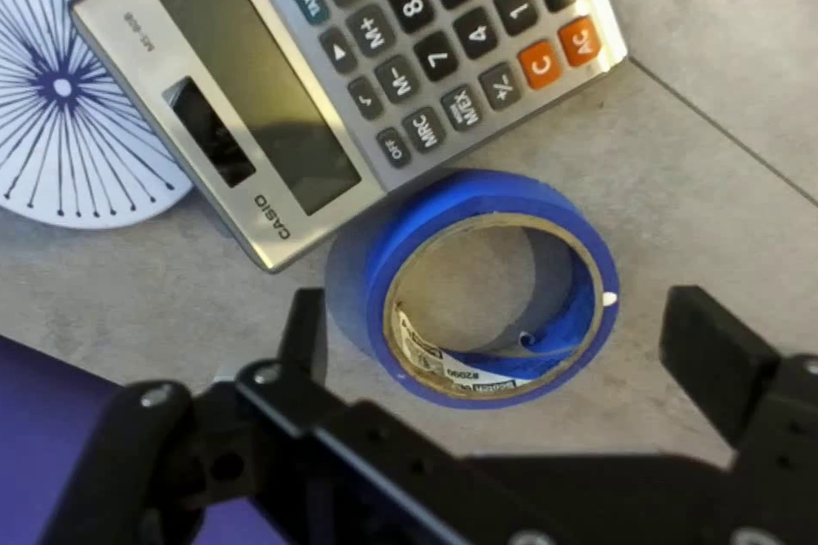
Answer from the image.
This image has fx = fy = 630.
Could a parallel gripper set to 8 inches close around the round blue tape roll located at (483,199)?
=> yep
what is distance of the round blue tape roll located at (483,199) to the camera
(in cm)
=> I'd say 21 centimetres.
